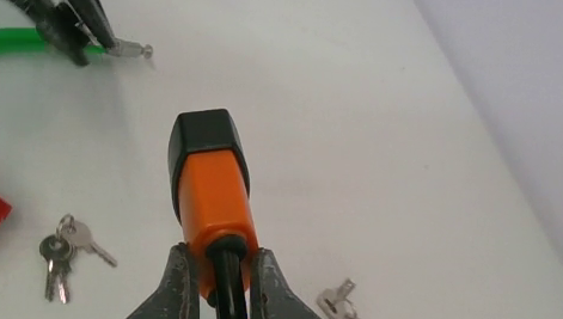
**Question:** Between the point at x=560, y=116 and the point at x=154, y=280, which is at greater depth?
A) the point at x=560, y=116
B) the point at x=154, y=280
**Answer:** A)

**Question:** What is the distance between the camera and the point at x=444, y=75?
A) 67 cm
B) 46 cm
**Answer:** A)

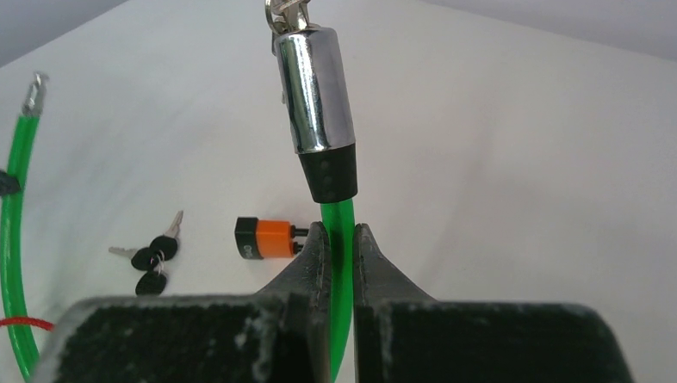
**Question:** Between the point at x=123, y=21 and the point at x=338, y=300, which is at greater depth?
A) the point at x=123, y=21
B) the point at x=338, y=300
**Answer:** A)

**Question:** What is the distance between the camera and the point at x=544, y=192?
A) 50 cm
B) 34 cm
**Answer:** B)

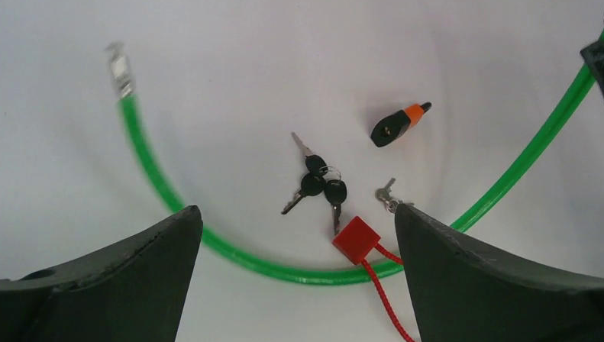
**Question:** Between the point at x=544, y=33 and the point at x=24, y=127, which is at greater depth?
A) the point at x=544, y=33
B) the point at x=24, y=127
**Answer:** A)

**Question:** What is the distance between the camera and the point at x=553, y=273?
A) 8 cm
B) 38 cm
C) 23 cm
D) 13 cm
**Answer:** A)

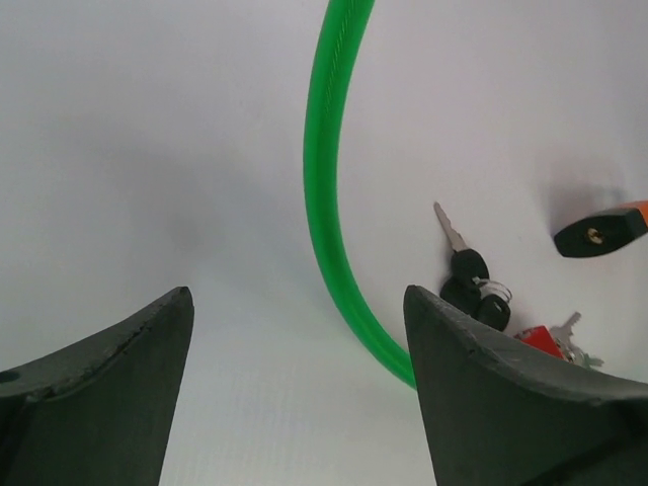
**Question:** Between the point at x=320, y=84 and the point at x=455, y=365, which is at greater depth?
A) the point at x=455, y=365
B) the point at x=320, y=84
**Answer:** B)

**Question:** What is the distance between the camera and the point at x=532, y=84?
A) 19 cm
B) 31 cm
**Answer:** B)

